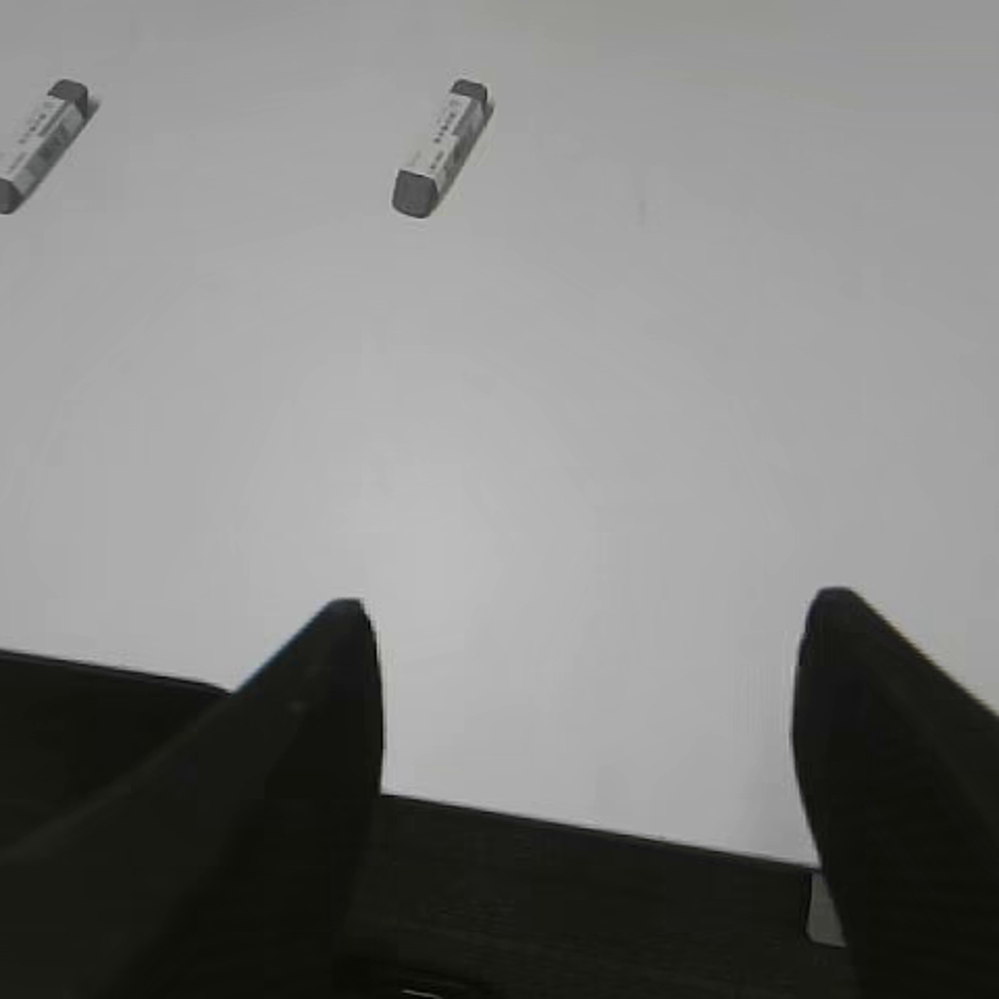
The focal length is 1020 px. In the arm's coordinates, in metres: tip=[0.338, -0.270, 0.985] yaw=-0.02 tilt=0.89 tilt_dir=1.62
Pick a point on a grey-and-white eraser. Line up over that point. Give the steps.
Grey-and-white eraser: pixel (433, 167)
Spot straight below the gripper: (632, 855)
Error right in the image: about -0.071 m
Error up in the image: about 0.256 m
Image right, in the arm's axes = (cos(yaw), sin(yaw)) = (cos(-0.02), sin(-0.02)) = (1.000, -0.020)
Image up, in the arm's axes = (-sin(yaw), cos(yaw)) = (0.020, 1.000)
Move = error right * image right + error up * image up = -0.071 * (1.000, -0.020) + 0.256 * (0.020, 1.000) = (-0.066, 0.257) m
New position = tip + move = (0.338, -0.270) + (-0.066, 0.257) = (0.272, -0.013) m
Length of the move = sqrt((-0.066)^2 + 0.257^2) = 0.265 m
Lined up before the move (within 0.02 m)? 0.265 >= 0.02, so no
